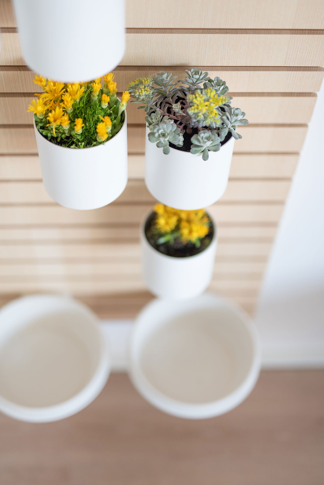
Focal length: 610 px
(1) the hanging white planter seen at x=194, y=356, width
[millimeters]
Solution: 228 millimeters
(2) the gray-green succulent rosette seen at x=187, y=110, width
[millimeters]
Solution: 159 millimeters
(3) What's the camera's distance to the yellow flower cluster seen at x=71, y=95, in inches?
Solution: 30.2 inches
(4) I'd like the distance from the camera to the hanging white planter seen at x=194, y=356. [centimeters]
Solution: 116.0 centimeters
